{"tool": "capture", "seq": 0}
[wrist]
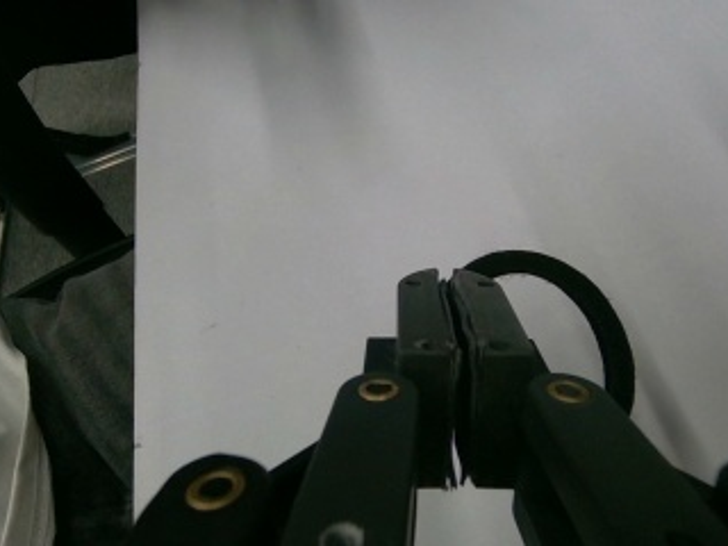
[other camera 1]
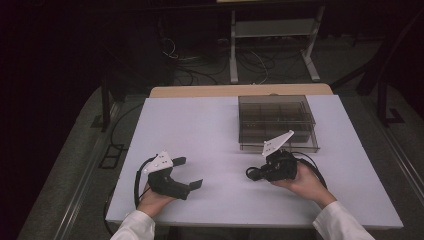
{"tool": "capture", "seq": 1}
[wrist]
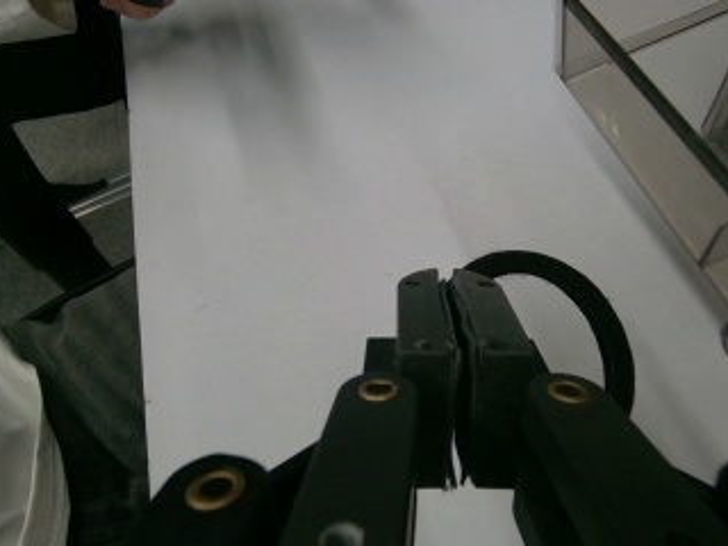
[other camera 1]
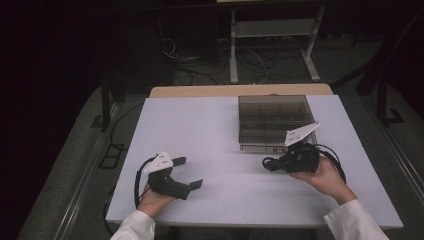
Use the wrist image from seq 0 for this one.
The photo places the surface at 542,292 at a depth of 157 millimeters.
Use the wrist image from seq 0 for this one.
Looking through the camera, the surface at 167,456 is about 169 millimeters away.
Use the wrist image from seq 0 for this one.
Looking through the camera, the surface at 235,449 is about 163 millimeters away.
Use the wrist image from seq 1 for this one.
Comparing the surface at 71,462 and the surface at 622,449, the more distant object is the surface at 71,462.
